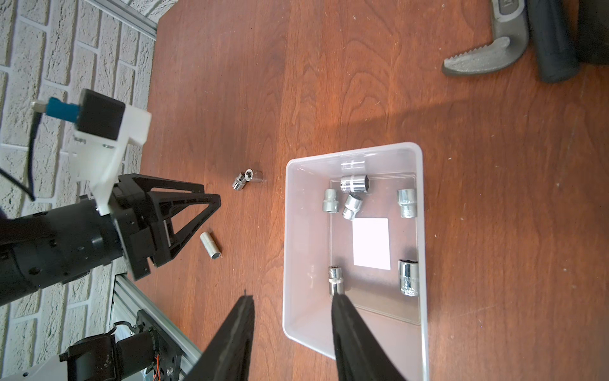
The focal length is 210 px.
Estimate the camera's range to the translucent storage box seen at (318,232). Tell me briefly. Around 0.229 m.
how much left or right till im lined up with the translucent storage box
Tell me briefly. Just about 0.024 m right.
